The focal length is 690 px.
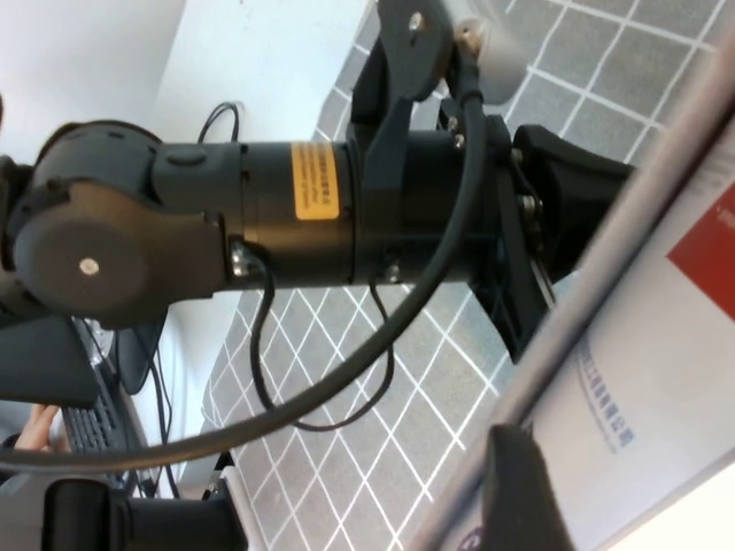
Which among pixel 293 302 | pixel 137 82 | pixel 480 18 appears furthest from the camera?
pixel 137 82

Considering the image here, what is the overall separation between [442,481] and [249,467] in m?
0.247

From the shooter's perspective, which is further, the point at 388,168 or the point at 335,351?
the point at 335,351

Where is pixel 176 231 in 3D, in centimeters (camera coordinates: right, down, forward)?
(-6.3, -2.0, 23.4)

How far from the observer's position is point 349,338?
50.3 cm

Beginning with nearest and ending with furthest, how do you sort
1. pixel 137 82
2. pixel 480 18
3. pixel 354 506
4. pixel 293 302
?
pixel 480 18 < pixel 354 506 < pixel 293 302 < pixel 137 82

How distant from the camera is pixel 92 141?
248 mm

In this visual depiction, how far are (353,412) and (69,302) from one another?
0.273 m

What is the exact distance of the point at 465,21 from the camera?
0.195 m

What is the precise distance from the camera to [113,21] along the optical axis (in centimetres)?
121.3

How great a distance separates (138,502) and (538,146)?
1.443ft

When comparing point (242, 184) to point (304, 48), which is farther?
point (304, 48)

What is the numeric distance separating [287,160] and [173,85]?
33.64 inches

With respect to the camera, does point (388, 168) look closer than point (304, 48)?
Yes

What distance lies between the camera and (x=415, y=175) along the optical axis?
0.243 meters

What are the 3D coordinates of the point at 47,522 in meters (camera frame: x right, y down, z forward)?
(-0.225, 0.165, 0.499)

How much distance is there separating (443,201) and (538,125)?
63 mm

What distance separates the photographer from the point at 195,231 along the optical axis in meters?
0.236

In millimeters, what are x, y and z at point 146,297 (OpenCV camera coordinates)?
(-75, 2, 241)

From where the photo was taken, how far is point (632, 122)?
1.095 ft

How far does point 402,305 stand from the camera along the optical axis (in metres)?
0.152

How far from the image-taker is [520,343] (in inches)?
8.63

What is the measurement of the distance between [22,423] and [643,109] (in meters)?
1.216
